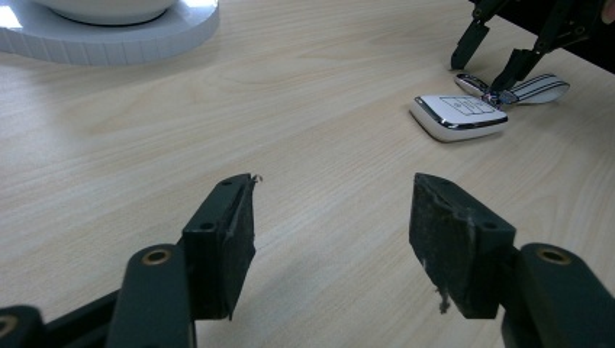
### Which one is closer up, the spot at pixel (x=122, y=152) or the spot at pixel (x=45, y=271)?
the spot at pixel (x=45, y=271)

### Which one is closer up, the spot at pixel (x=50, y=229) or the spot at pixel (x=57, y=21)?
the spot at pixel (x=50, y=229)

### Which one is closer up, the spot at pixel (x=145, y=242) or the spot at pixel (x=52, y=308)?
the spot at pixel (x=52, y=308)

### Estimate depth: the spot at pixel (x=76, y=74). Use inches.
7.4 inches

